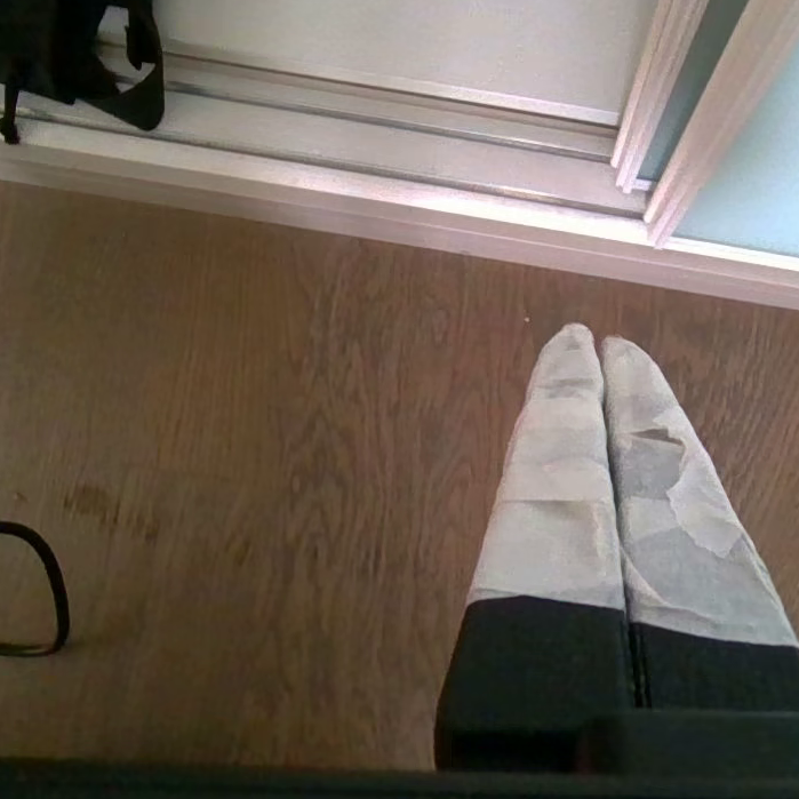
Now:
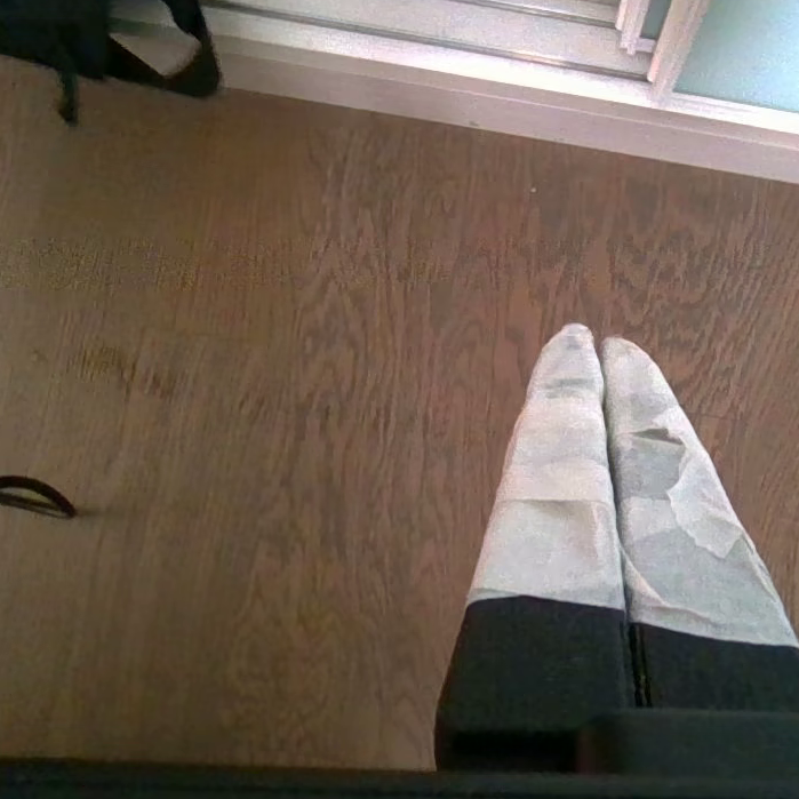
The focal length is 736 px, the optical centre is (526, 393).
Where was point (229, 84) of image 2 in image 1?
[215, 210]
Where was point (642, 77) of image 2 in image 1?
[639, 216]
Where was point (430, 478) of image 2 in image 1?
[420, 623]
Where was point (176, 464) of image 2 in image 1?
[160, 610]
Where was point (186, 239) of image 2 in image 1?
[171, 374]
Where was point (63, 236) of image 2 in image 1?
[44, 370]
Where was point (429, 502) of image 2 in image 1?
[418, 648]
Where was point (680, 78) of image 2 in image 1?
[680, 223]
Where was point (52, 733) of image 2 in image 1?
out of view
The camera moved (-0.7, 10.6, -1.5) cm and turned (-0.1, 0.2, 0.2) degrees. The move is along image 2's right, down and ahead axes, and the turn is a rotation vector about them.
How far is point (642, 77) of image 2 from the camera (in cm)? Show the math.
Match in image 1: (639, 216)
Lens distortion: small
With the camera's turn undone = (639, 216) rotated by (0.1, -0.2, -0.2) degrees = (636, 214)
Parallax in y = 214 - 77 = 137 px
Pixels from centre = 214 - 393 = -179 px
Depth = (focal length × move down - pixels from centre × move ahead) / parallax = (736 × 10.6 - (-179) × (-1.5)) / 137 = (7801.6 - 268.5) / 137 = 7533.1 / 137 = 55.0 cm
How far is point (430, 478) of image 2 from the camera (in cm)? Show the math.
Match in image 1: (420, 623)
Lens distortion: small
With the camera's turn undone = (420, 623) rotated by (0.1, -0.2, -0.2) degrees = (418, 622)
Parallax in y = 622 - 478 = 144 px
Pixels from centre = 622 - 393 = 229 px
Depth = (focal length × move down - pixels from centre × move ahead) / parallax = (736 × 10.6 - 229 × (-1.5)) / 144 = (7801.6 - (-343.5)) / 144 = 8145.1 / 144 = 56.6 cm
